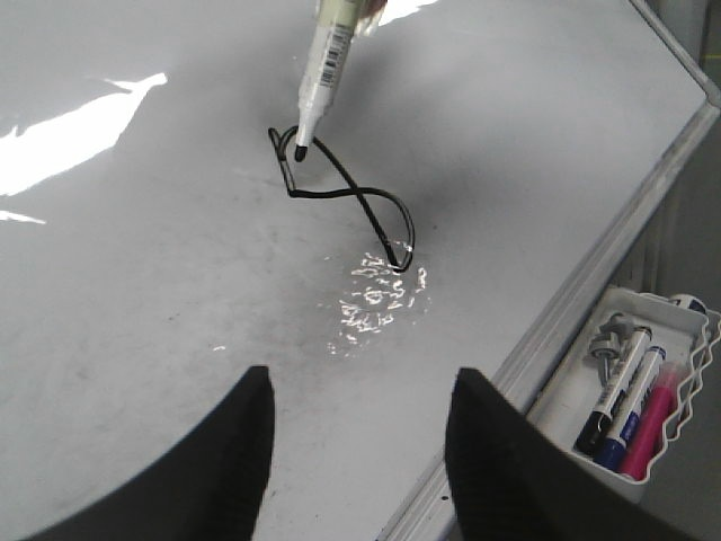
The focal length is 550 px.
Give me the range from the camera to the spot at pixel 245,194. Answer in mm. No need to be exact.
Close to 232 mm.
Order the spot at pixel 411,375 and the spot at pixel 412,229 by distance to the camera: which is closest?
The spot at pixel 411,375 is nearer the lens.
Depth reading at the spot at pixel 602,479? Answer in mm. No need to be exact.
Its depth is about 386 mm.
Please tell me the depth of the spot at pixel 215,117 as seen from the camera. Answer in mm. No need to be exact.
Close to 239 mm.
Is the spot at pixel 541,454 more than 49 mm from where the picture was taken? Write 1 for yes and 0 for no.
1
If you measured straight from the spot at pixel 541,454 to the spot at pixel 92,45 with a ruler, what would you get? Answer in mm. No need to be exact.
approx 221 mm
